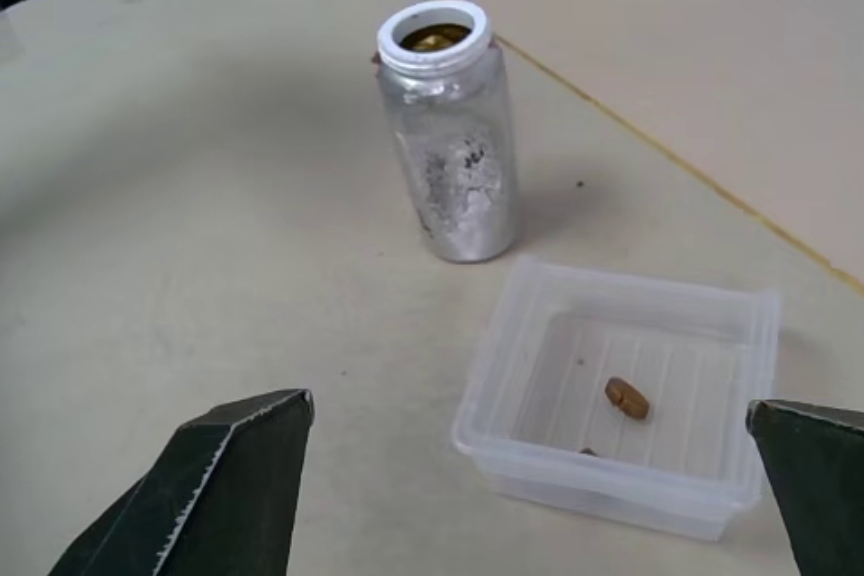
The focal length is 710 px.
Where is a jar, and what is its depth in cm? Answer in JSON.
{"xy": [441, 76], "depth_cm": 27.2}
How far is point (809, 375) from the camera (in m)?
0.281
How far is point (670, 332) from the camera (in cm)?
30.4
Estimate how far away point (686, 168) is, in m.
0.363
